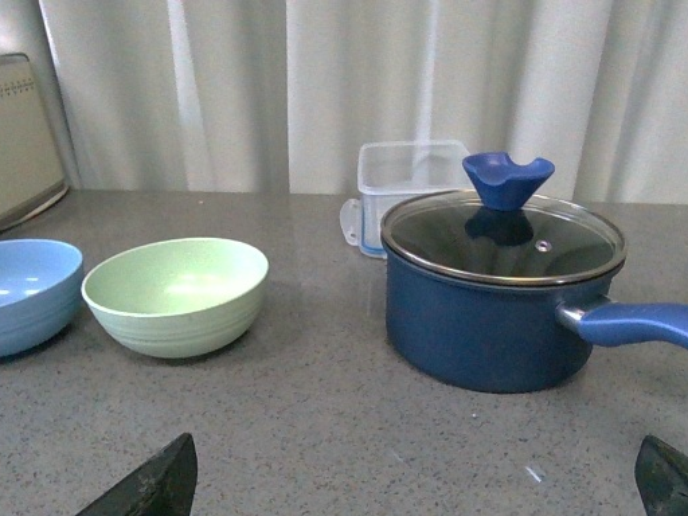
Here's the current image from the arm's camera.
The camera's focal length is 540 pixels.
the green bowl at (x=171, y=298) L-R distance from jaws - Left 17 centimeters.
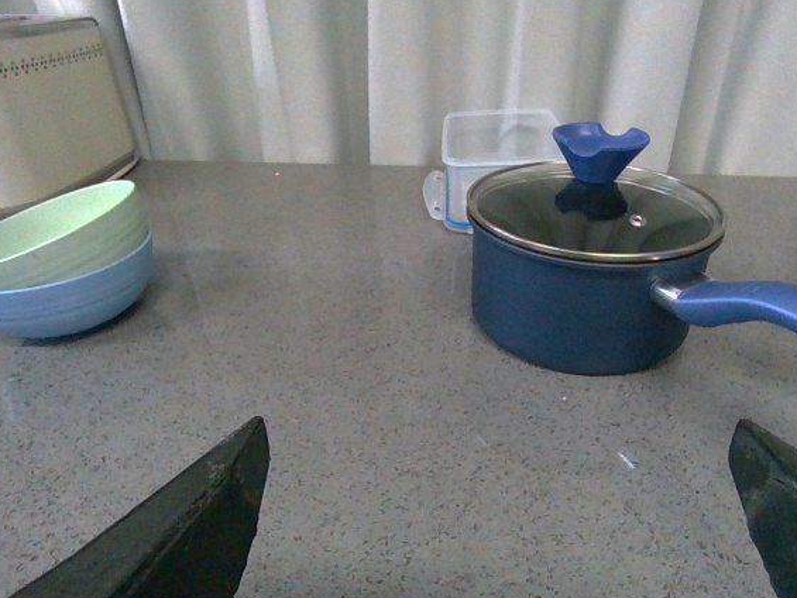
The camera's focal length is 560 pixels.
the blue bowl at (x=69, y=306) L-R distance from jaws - Left 25 centimeters.
